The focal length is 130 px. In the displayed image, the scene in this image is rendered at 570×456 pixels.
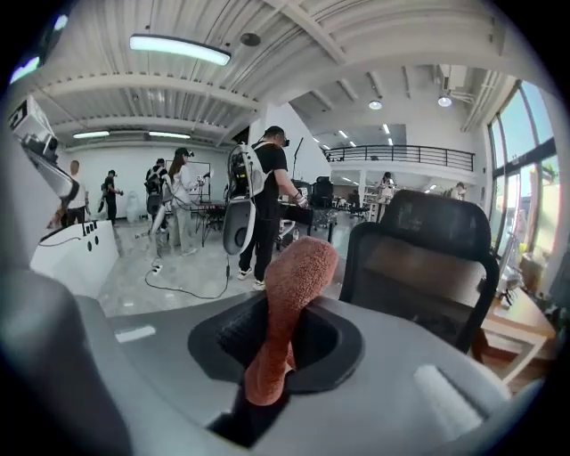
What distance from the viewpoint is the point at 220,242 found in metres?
2.42

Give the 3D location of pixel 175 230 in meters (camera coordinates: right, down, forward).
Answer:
(-1.771, 0.095, 1.897)

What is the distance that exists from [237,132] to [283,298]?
171.41 inches

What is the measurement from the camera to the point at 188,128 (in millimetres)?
2854

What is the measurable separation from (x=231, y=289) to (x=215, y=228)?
2.32 m

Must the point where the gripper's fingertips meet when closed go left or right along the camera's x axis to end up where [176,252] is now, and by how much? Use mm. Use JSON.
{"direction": "left", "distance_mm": 1676}

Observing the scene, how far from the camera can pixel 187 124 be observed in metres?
2.70

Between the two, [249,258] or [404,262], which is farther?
[249,258]

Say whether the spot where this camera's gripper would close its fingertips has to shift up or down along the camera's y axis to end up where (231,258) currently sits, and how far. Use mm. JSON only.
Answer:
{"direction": "down", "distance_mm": 458}

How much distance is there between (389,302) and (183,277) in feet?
5.99

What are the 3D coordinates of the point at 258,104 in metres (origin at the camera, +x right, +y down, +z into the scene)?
(-0.489, -2.481, 2.215)

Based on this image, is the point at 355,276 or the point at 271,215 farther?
the point at 271,215

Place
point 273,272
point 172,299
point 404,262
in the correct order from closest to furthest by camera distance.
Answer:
point 273,272 → point 404,262 → point 172,299

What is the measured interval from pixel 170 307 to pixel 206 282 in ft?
1.55

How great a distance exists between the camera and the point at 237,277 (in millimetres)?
1511

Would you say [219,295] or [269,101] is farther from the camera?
[269,101]

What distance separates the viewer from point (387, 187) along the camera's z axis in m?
2.83

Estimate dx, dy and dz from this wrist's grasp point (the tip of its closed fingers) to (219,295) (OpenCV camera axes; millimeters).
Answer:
(-620, 654, 1076)

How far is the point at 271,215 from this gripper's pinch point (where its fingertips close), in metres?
1.09

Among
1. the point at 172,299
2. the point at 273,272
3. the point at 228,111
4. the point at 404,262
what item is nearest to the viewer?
the point at 273,272

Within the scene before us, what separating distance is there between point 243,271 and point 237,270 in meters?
0.23

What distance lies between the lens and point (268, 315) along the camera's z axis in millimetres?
86

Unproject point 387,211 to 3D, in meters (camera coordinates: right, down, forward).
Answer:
(0.342, -0.042, 0.371)

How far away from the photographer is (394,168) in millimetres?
4317

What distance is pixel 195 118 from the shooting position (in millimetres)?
2657

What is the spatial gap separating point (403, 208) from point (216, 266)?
6.307 ft

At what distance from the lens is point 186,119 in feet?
8.60
